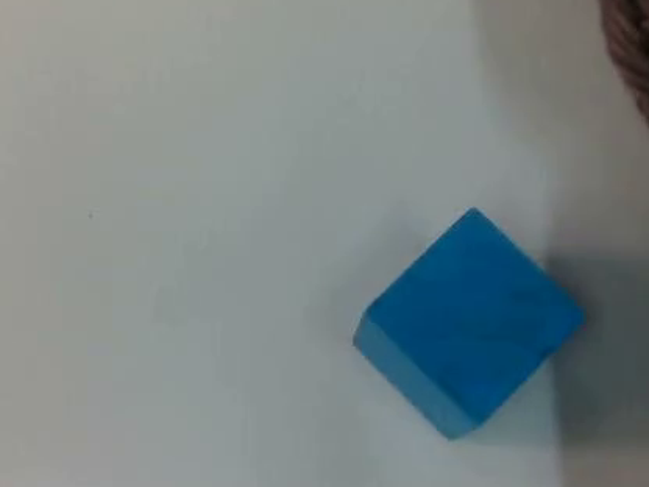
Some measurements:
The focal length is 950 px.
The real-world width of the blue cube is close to 6.3 cm.
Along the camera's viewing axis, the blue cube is 28.7 cm out.
